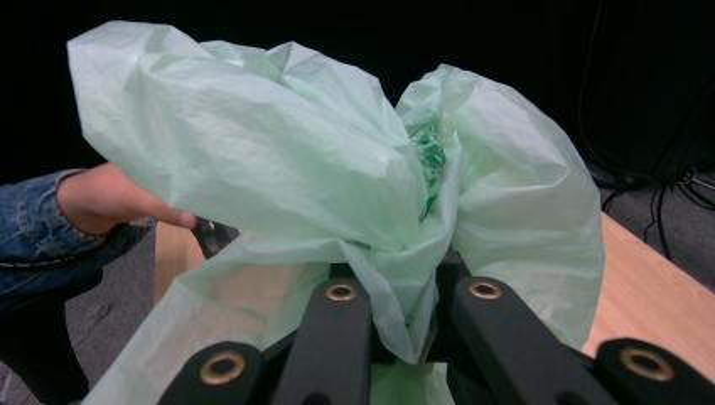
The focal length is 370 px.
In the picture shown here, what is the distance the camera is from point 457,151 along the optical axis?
0.099 meters

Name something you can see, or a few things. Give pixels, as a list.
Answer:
- film (294, 169)

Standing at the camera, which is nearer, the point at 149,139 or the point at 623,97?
the point at 149,139

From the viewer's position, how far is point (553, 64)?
1.346m

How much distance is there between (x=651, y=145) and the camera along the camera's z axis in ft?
4.455

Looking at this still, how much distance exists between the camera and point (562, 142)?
0.103 metres

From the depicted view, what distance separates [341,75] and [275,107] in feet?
0.093

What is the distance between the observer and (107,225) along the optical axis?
0.344 meters

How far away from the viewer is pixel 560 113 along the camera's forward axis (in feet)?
4.791

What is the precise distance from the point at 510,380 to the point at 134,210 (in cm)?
33.3

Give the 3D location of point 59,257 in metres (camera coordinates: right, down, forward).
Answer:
(-0.289, 0.054, 0.354)

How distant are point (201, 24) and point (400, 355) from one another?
108.1 centimetres

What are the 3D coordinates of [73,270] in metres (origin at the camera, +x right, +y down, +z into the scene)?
(-0.293, 0.071, 0.376)

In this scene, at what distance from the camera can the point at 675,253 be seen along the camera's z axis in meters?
1.292

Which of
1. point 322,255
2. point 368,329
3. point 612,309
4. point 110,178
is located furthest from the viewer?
point 612,309

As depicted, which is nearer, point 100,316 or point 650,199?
point 100,316

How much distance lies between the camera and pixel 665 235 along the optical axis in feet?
4.444

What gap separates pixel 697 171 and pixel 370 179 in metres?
2.075
